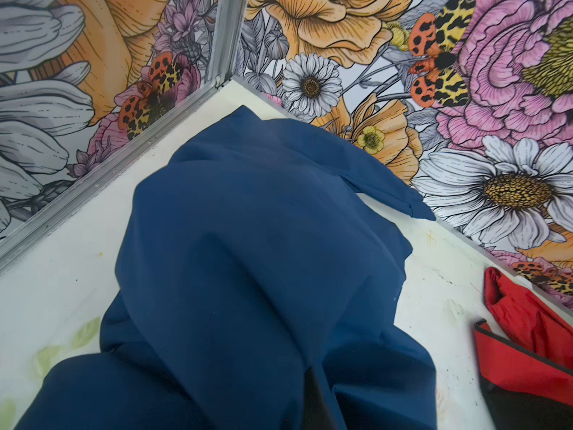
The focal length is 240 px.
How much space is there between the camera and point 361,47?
422 millimetres

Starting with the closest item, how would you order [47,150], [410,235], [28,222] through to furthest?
1. [47,150]
2. [28,222]
3. [410,235]

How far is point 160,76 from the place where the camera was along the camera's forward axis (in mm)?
380

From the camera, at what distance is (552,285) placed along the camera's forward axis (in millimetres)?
610

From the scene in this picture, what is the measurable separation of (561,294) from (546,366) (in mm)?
401

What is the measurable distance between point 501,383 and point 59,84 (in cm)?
70.7

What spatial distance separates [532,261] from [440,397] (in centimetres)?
44.4

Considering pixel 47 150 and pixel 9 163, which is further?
pixel 47 150

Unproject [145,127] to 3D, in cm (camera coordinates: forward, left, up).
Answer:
(42.1, 25.1, 14.7)

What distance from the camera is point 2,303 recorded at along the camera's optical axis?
230 mm

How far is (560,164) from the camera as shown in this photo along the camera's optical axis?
16.90 inches

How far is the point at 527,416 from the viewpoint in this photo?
360 millimetres

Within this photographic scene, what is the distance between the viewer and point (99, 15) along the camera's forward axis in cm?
24.5

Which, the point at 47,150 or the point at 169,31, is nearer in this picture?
the point at 47,150

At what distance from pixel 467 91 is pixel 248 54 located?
1.375ft

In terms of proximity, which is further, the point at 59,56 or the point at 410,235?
the point at 410,235

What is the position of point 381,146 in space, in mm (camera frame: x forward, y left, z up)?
(535, -210, 142)

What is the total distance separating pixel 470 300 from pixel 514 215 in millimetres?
205

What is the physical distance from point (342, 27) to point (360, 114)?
153mm

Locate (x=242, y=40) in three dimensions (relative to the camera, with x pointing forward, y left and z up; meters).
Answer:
(0.490, 0.092, 0.341)

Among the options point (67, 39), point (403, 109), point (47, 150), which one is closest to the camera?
point (67, 39)

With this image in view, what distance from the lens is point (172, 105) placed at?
18.18 inches

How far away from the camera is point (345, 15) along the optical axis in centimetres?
39.9
